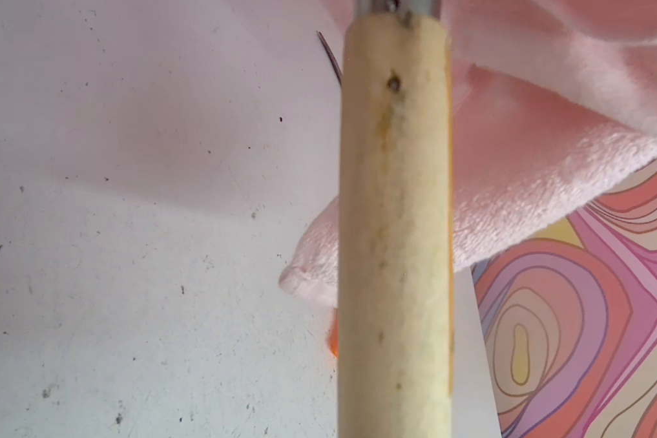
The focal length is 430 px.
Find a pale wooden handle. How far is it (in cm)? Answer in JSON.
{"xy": [396, 291], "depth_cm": 8.1}
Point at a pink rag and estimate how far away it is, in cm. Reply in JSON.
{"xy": [650, 6], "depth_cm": 9.9}
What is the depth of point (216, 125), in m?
0.280
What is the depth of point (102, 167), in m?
0.207
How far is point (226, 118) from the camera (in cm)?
28.9
